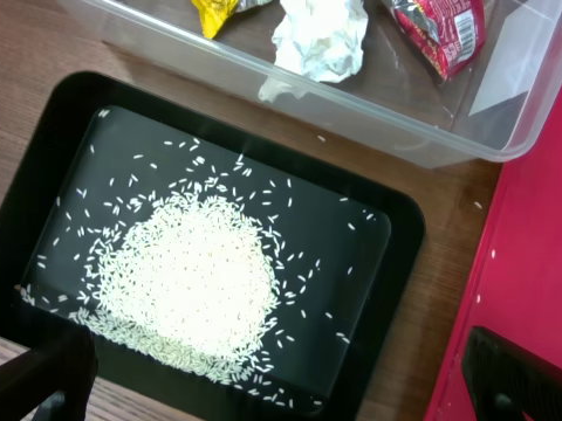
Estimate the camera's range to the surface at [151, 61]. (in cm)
around 29.5 cm

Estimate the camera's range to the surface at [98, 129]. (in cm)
around 28.8 cm

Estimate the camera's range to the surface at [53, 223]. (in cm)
around 28.3 cm

